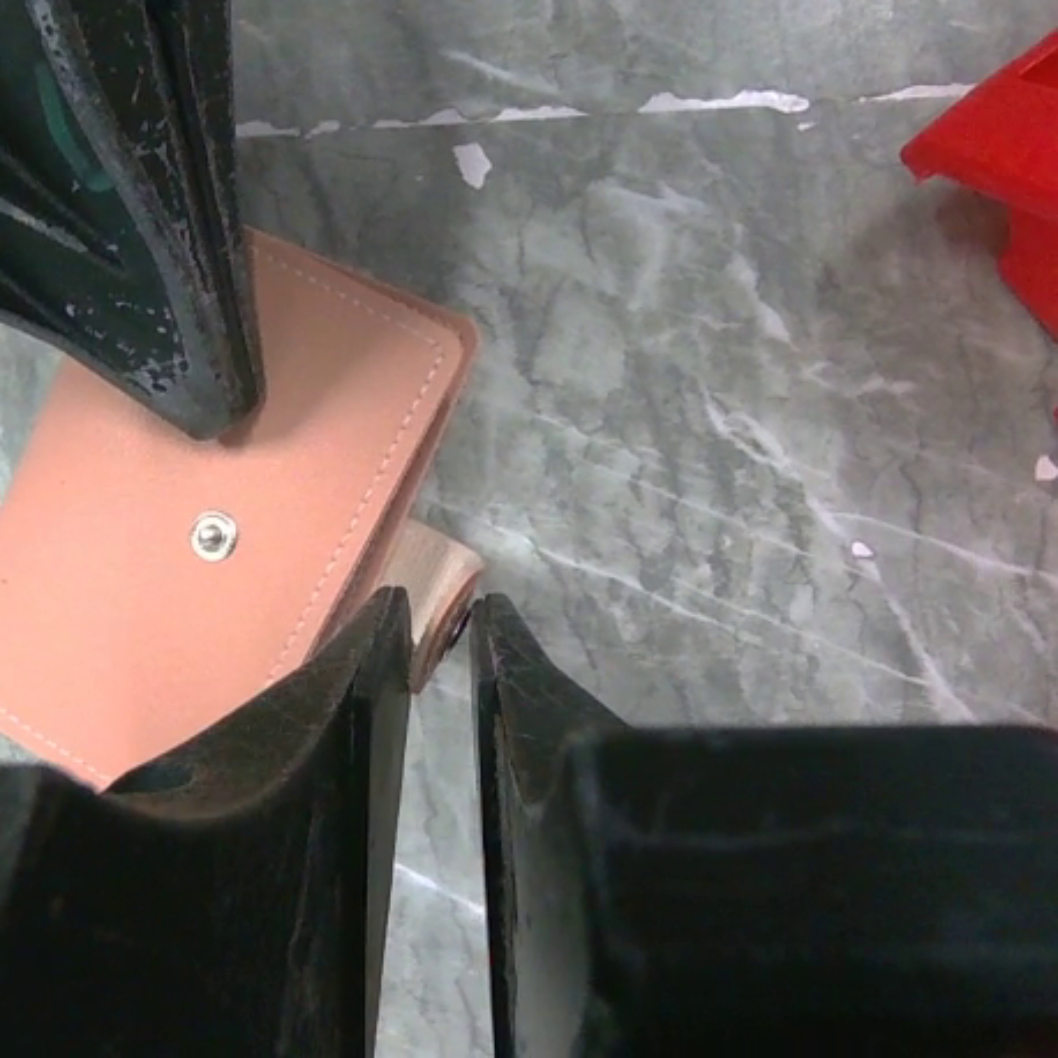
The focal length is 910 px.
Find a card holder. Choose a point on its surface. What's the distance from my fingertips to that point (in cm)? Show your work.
Where the fingertips would meet: pixel (455, 599), depth: about 14.9 cm
Card holder: pixel (162, 574), depth: about 16.5 cm
Forward = object depth - fingertip depth = 16.5 - 14.9 = 1.6 cm
Right of the fingertips: about -5.4 cm
Down from the fingertips: about -0.3 cm
Total distance = sqrt(forward^2 + right^2 + down^2) = sqrt(1.6^2 + (-5.4)^2 + (-0.3)^2) = 5.6 cm
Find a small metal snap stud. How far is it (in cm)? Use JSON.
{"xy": [213, 537], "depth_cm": 16.4}
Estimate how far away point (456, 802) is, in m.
0.186
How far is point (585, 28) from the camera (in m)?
0.174
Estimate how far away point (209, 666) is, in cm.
16.3
